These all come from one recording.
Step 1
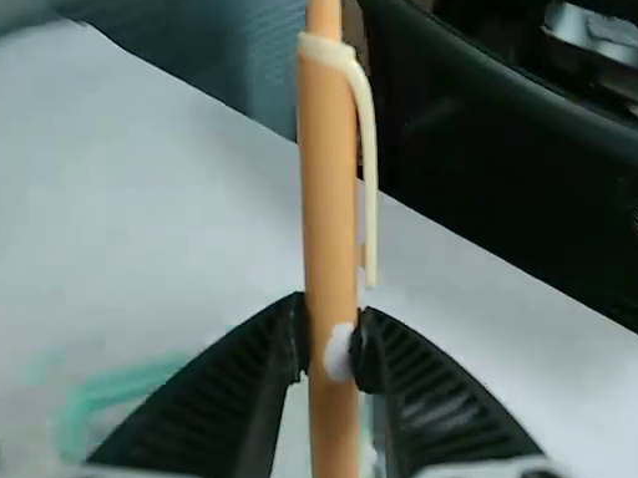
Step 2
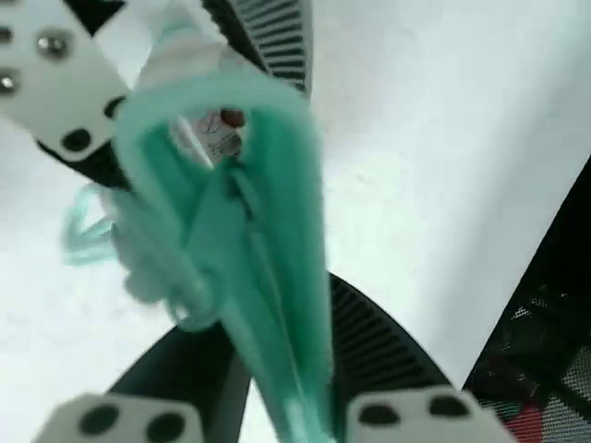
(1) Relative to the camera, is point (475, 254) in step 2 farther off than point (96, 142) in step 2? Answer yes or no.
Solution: Yes.
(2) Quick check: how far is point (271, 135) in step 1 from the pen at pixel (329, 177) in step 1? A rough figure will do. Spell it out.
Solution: Twenty inches.
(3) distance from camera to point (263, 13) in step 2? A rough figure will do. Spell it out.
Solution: Four inches.
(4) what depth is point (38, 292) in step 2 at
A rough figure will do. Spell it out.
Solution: Ten inches.
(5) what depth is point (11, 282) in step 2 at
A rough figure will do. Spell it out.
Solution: Nine inches.
